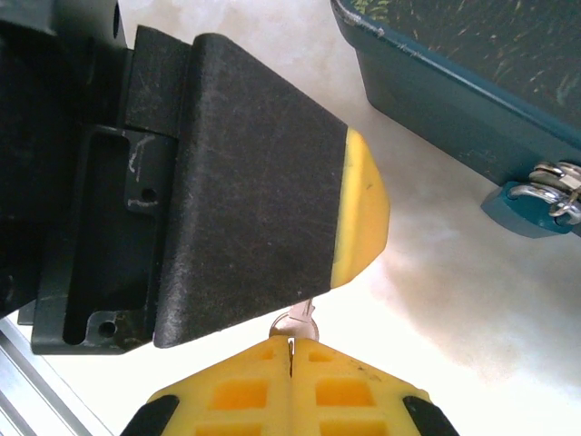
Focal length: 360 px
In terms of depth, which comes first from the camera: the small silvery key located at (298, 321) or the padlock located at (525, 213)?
small silvery key
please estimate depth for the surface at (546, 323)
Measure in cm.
13.9
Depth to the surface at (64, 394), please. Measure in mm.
207
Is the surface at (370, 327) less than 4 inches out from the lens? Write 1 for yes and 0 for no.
0
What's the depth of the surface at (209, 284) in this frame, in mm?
65
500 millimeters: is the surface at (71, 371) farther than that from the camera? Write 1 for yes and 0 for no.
0
